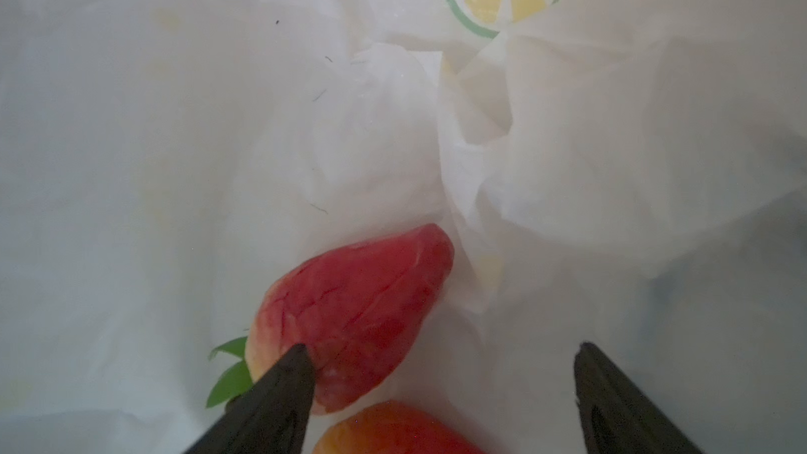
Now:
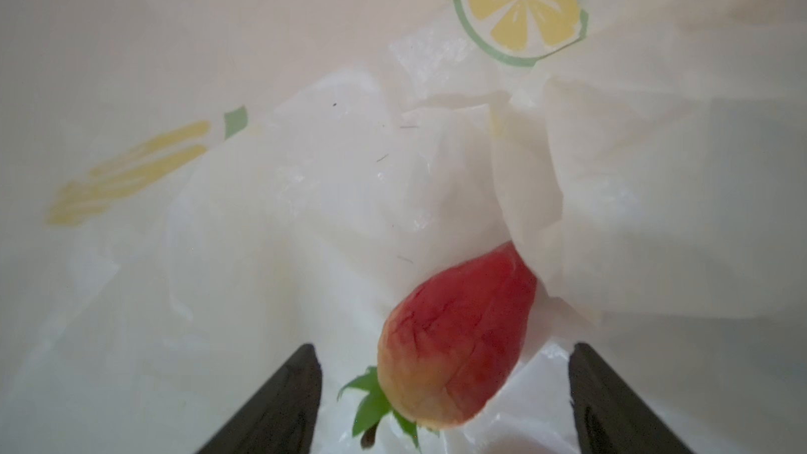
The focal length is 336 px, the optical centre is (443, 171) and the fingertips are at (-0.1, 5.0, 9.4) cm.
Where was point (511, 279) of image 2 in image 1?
[410, 274]
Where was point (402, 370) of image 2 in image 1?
[262, 354]
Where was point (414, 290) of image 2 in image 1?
[302, 264]
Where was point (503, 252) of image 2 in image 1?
[412, 239]
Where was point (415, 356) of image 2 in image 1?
[279, 342]
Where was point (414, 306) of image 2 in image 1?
[292, 286]
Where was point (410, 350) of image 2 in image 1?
[275, 335]
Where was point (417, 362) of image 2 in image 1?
[280, 349]
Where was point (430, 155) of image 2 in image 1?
[371, 98]
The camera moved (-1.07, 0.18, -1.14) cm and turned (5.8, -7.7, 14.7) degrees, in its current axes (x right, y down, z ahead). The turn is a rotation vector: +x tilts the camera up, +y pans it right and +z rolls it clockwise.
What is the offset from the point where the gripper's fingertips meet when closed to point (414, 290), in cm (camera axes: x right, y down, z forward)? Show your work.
Match in image 1: (302, 264)
Lens distortion: small, but non-square pixels can throw off triangulation
Estimated depth ≈ 13.6 cm
Right of the camera ≈ -1.2 cm
Down from the camera ≈ 4.5 cm
Offset = (right, down, depth) - fingertips = (-1.2, 4.5, 13.6) - (-0.1, 5.0, 9.4) = (-1.1, -0.5, 4.2) cm
If I closed now, would that point be between the fingertips? no
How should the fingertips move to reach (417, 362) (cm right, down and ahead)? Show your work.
Match in image 1: (280, 349)
Lens distortion: small, but non-square pixels can throw off triangulation
Estimated depth ≈ 10.8 cm
Right of the camera ≈ -0.8 cm
Down from the camera ≈ 5.8 cm
Offset = (right, down, depth) - fingertips = (-0.8, 5.8, 10.8) - (-0.1, 5.0, 9.4) = (-0.7, 0.8, 1.4) cm
If I closed now, would that point be between the fingertips? maybe
